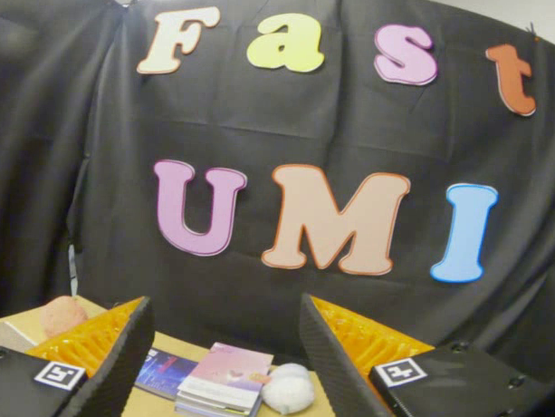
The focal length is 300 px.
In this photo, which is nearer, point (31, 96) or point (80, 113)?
point (31, 96)

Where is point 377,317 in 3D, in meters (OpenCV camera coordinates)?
(0.282, 0.343, 0.734)

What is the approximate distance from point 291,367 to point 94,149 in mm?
998

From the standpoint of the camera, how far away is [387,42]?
2.351 feet

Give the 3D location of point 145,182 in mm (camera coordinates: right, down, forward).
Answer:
(-426, -92, 890)

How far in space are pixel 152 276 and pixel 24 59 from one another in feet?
3.111

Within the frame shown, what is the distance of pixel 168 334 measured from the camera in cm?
89.2

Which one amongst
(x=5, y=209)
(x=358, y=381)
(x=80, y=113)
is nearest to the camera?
(x=358, y=381)

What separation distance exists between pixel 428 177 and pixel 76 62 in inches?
48.36

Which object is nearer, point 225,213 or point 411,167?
point 411,167

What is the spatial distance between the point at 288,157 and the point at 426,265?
0.498 metres

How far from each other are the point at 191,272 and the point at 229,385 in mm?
444

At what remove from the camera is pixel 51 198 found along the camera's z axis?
0.814m

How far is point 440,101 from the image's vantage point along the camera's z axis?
686 mm

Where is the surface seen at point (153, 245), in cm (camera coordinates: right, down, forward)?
(-39.6, 14.3, 89.6)

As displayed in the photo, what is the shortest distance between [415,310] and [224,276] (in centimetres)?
55.6

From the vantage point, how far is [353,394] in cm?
7.6

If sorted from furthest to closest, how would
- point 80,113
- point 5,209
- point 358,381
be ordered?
point 80,113 > point 5,209 > point 358,381

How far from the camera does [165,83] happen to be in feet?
2.816

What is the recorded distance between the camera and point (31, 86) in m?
0.631

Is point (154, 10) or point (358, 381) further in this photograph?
point (154, 10)

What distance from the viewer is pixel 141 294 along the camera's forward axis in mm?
910

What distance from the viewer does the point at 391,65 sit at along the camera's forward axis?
0.721m
